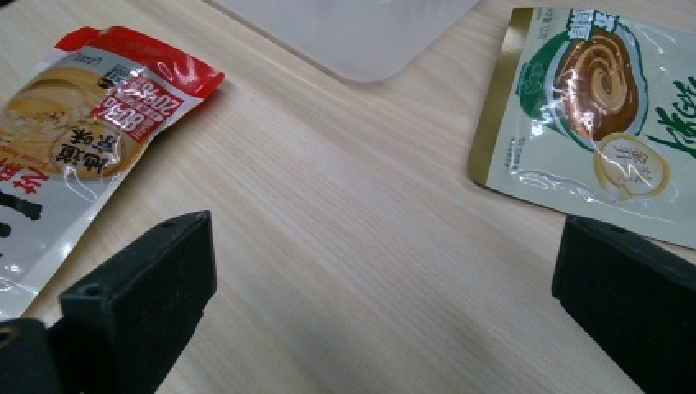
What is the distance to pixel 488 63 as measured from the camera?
0.624ft

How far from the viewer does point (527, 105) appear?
16.3cm

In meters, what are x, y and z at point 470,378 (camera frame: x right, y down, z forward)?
(0.039, 0.058, 0.114)

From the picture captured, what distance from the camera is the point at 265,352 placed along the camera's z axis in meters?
0.12

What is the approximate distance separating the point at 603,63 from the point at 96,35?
243 mm

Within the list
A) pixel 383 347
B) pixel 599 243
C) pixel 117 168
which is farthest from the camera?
pixel 117 168

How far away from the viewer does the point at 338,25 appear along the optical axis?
202mm

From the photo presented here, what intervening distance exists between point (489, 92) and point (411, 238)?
0.09 metres

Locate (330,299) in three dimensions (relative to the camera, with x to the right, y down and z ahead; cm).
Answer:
(-0.6, 3.7, 12.7)

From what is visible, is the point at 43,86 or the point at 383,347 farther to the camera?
the point at 43,86

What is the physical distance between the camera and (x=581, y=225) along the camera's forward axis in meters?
0.08

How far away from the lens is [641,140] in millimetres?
149

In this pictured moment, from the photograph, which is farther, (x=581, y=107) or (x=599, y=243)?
(x=581, y=107)

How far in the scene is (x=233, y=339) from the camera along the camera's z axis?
0.394 ft

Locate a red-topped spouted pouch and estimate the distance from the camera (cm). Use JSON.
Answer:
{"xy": [74, 130], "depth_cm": 14.0}

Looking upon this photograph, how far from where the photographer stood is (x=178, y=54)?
6.66 inches

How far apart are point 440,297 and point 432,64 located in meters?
0.12

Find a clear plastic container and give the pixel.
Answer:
[353, 32]
